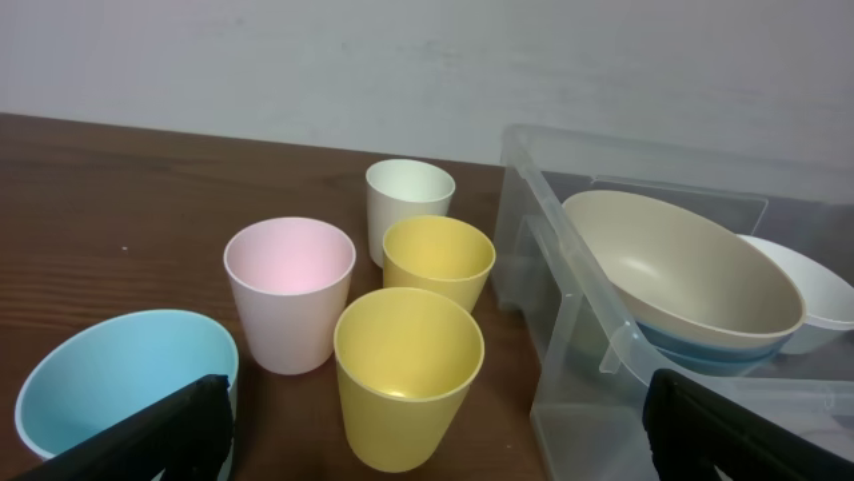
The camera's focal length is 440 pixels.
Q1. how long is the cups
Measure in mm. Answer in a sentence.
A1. Lengthwise, the cups comes in at around 98 mm.

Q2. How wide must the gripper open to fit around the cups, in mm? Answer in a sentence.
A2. The physical width of the cups comes out to 70 mm.

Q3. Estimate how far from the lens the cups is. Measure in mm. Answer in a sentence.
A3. From the lens, the cups is about 203 mm away.

